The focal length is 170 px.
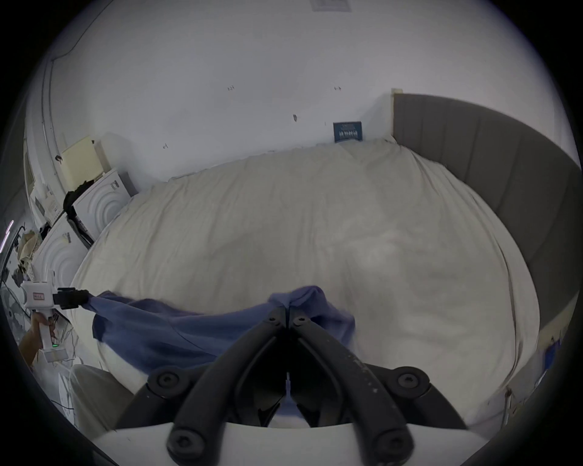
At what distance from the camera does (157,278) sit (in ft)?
1.14

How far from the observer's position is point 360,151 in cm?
70.3

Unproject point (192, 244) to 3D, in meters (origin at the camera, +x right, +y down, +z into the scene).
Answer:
(-0.267, 0.029, 0.417)

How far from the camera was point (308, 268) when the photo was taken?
30.8 centimetres

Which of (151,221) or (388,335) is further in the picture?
(151,221)

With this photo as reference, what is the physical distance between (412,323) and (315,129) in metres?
1.07

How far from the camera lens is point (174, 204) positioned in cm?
65.0

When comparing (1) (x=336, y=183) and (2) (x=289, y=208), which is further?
(1) (x=336, y=183)

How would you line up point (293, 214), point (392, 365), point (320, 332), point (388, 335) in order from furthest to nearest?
point (293, 214), point (388, 335), point (392, 365), point (320, 332)

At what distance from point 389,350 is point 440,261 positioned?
19.2cm

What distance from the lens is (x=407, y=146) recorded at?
663 mm

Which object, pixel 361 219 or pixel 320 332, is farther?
pixel 361 219

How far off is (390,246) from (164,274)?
0.53 metres

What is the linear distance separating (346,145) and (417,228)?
692mm

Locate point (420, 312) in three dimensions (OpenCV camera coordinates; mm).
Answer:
(200, 123, 200)

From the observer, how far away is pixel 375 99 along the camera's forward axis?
0.75 m

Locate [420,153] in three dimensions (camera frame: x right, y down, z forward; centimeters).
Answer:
(56.3, -34.9, 56.7)

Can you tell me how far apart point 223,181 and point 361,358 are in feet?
2.54

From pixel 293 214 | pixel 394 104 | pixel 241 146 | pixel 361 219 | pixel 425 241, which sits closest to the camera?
pixel 425 241

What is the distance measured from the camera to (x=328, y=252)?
1.062ft

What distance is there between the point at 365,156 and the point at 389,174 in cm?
20.1

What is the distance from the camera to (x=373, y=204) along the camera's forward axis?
39.3 centimetres

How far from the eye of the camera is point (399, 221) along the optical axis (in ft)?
1.10
